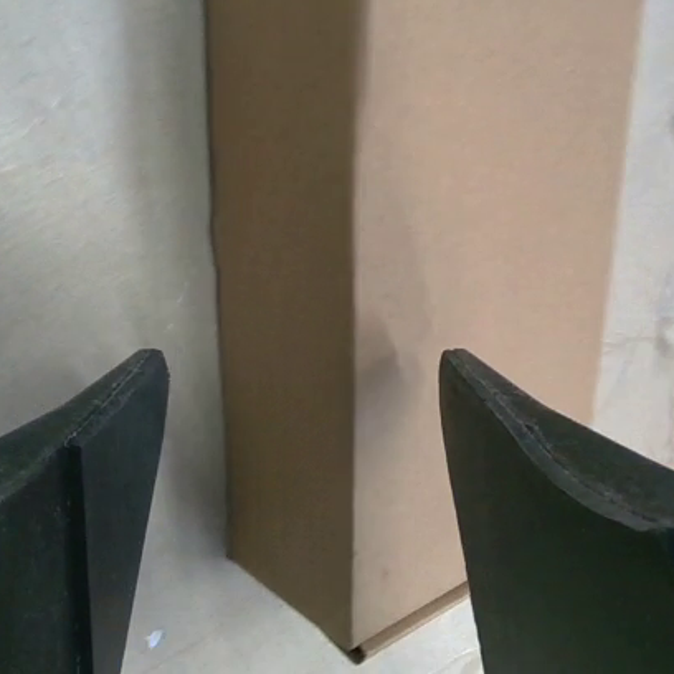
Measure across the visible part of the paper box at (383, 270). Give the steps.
True span ≈ 10.5 cm
Edge pixels: (215, 270), (610, 270)
Span in the image = 610 - 215 = 395 px
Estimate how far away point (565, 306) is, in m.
0.187
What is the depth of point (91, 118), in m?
0.157
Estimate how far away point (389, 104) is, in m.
0.137
